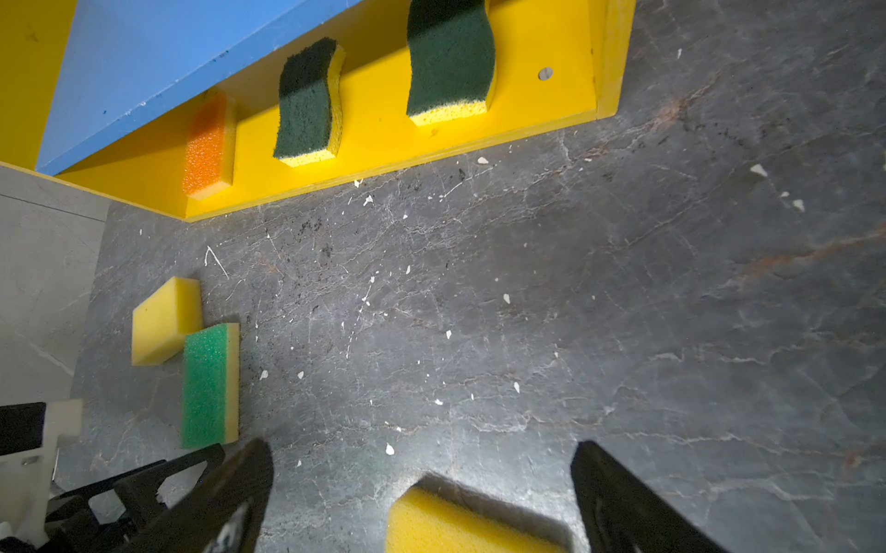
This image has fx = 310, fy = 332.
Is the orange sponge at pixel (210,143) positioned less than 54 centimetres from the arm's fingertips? Yep.
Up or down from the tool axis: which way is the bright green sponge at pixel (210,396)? Down.
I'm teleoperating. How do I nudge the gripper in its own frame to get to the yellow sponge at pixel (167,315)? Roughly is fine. 30 centimetres left, 12 centimetres down, 25 centimetres forward.
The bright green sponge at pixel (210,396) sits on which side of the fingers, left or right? Left.
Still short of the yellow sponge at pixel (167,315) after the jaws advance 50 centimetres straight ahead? Nope.
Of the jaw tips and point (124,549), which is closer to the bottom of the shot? Point (124,549).
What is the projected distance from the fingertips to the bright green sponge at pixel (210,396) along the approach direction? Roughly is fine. About 17 centimetres.
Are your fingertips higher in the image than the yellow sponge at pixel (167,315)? Nope.
